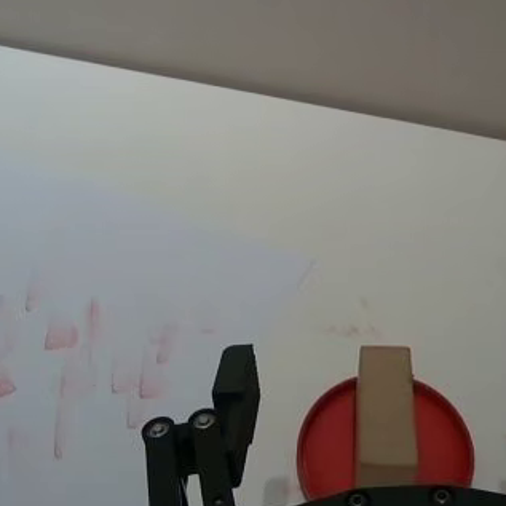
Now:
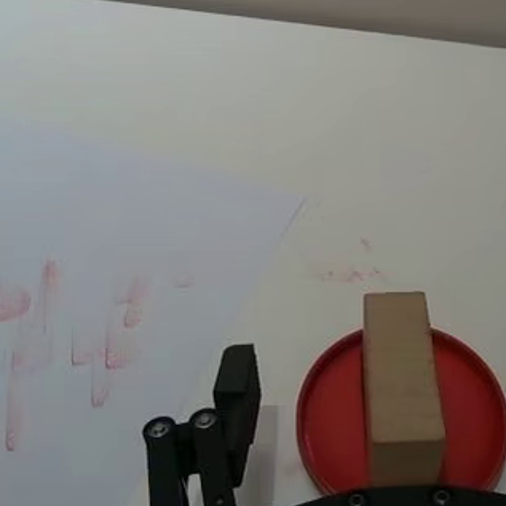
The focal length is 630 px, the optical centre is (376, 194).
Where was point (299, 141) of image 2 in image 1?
[313, 210]
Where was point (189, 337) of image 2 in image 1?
[210, 375]
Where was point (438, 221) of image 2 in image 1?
[428, 288]
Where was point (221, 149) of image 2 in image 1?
[245, 213]
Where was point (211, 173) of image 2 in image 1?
[236, 233]
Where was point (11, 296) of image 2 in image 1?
[62, 329]
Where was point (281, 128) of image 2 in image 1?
[298, 198]
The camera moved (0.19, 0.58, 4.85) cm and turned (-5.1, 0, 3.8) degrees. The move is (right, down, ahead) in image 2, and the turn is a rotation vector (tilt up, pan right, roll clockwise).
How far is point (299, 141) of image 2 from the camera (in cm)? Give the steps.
In image 1: (313, 210)
Lens distortion: small
Without the rotation = (313, 210) rotated by (5.1, 0, -3.8) degrees = (312, 158)
Shift in y = 158 − 141 = 17 px
Pixels from centre = 158 − 194 = -36 px
Depth = (focal length × move down − pixels from centre × move ahead) / shift = (630 × 0.58 − (-36) × 4.85) / 17 = (365.4 − (-174.6)) / 17 = 540 / 17 = 31.8 cm
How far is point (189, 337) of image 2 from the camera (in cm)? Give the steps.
In image 1: (210, 375)
Lens distortion: small
Without the rotation = (210, 375) rotated by (5.1, 0, -3.8) degrees = (224, 326)
Shift in x = 224 − 189 = 35 px
Pixels from centre = 224 − 376 = -152 px
Depth = (focal length × move right − pixels from centre × move ahead) / shift = (630 × 0.19 − (-152) × 4.85) / 35 = (119.7 − (-737.2)) / 35 = 856.9 / 35 = 24.5 cm
